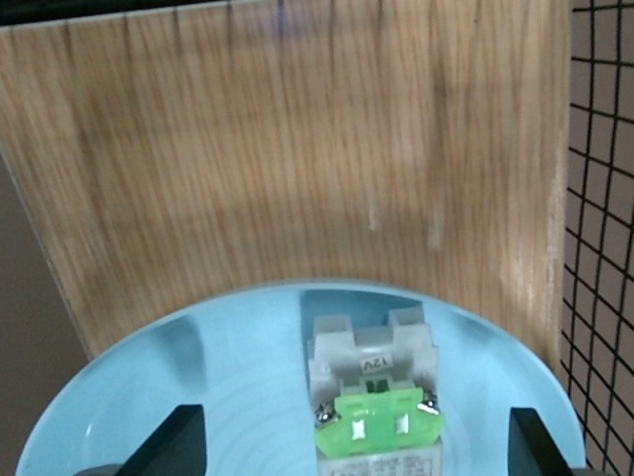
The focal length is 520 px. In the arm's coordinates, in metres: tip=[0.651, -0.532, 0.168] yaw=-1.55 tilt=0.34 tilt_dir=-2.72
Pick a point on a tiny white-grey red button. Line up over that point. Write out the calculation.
Tiny white-grey red button: at (371, 446)
Where the gripper would land: (357, 435)
Gap right in the picture ≈ 0.003 m
Gap up in the picture ≈ 0.010 m (as if seen from straight overhead; perspective puts the point's pixel below the landing spot)
Picture right, in the arm's axes = (cos(yaw), sin(yaw)) = (cos(-1.55), sin(-1.55)) = (0.021, -1.000)
Picture up, in the arm's axes = (-sin(yaw), cos(yaw)) = (1.000, 0.021)
Move = gap right × picture right + gap up × picture up = 0.003 × (0.021, -1.000) + 0.010 × (1.000, 0.021) = (0.010, -0.003) m
Goal = tip + move = (0.651, -0.532) + (0.010, -0.003) = (0.661, -0.535) m
Distance to move = √(0.010² + (-0.003)²) = 0.010 m
Lined up already (within 0.02 m)? 0.010 < 0.02, so yes
